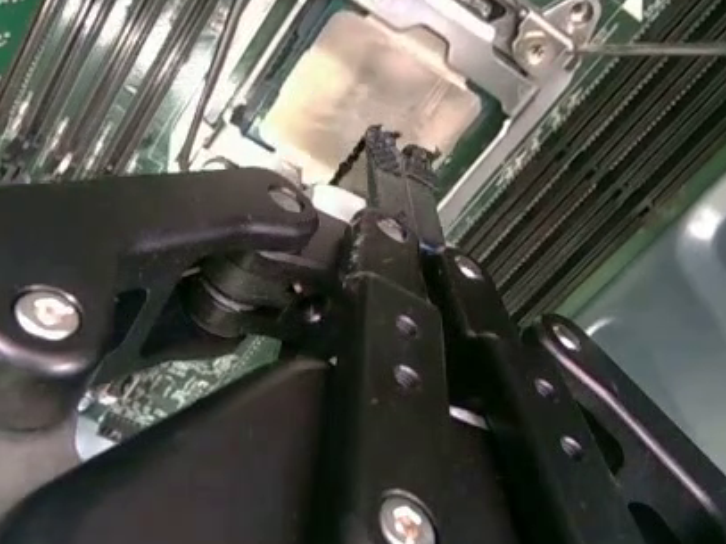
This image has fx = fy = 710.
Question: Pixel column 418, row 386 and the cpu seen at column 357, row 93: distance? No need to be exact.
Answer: 98 mm

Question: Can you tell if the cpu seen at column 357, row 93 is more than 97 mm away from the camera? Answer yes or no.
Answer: yes

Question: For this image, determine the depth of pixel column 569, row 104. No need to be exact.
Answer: 176 mm

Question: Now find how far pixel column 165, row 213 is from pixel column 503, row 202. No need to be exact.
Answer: 117 mm

